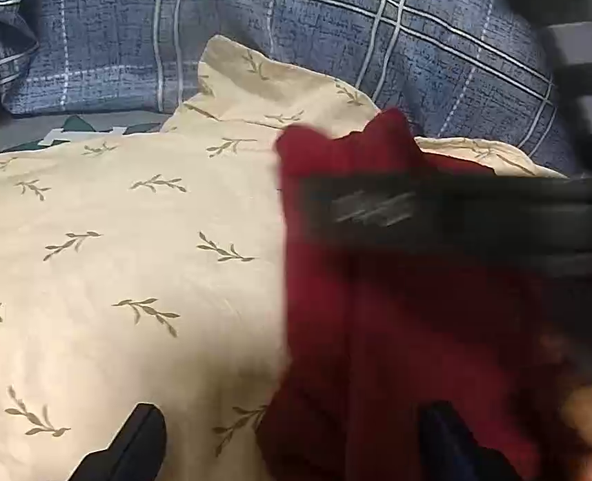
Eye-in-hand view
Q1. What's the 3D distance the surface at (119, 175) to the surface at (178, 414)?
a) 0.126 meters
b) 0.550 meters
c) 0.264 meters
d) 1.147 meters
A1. a

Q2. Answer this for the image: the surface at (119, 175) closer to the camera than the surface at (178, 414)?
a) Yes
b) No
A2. b

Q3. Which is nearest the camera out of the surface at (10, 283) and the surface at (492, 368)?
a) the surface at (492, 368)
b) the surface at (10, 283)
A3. a

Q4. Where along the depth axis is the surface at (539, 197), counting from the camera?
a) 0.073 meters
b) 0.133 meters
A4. a

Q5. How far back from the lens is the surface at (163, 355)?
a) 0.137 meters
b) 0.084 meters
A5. a

